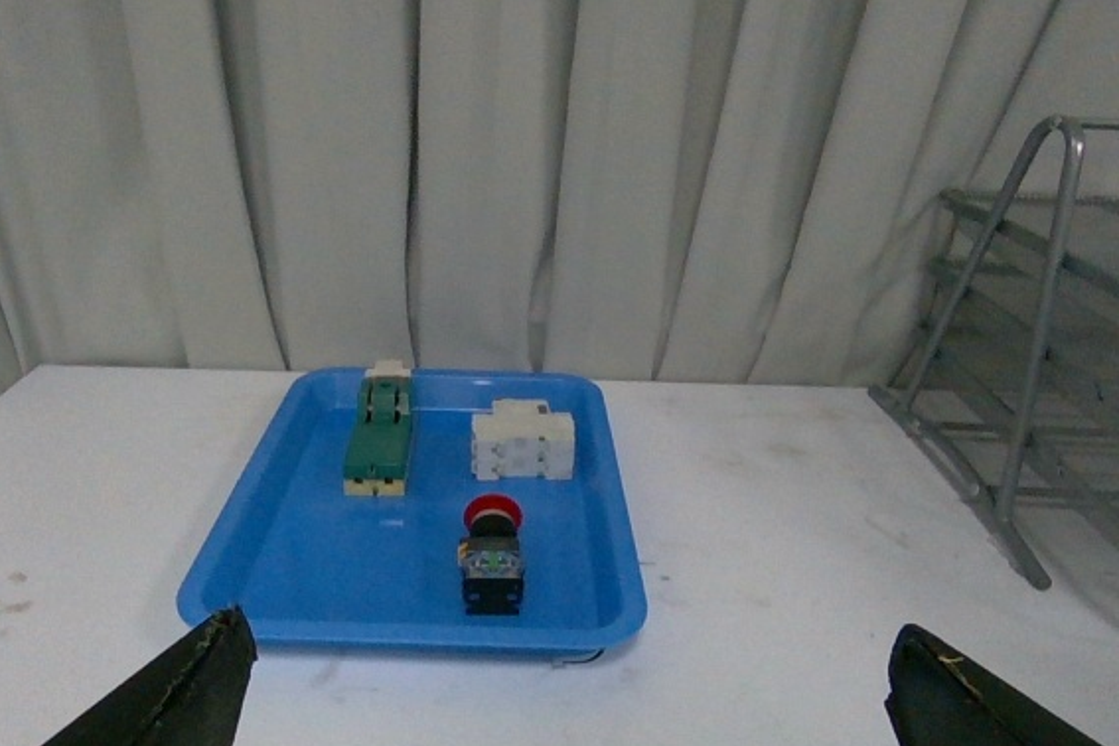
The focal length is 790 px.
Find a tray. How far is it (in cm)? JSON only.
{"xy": [300, 561], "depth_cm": 50.9}
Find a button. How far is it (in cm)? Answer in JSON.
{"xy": [492, 551], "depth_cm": 47.1}
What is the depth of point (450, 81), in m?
0.577
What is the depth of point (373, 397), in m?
0.622
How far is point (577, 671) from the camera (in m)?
0.436
